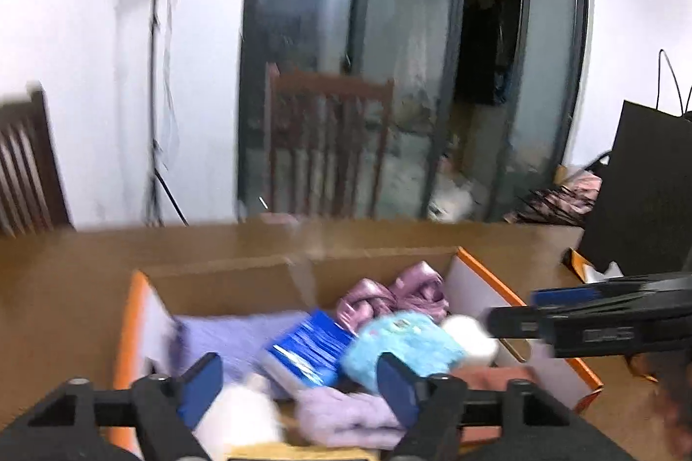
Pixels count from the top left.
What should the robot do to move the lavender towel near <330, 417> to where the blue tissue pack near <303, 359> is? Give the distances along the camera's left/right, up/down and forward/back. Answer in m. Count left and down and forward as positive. 0.016, -0.019, 0.069
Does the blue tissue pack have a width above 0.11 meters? No
